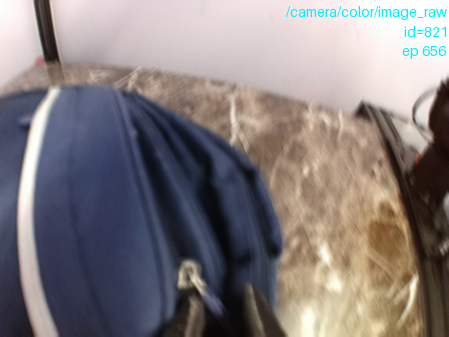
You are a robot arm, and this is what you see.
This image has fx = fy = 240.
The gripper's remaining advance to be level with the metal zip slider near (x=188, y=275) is 0.7 cm.
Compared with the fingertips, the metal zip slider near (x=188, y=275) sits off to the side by 1.5 cm to the left.
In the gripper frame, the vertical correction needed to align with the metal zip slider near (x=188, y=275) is 0.6 cm up.
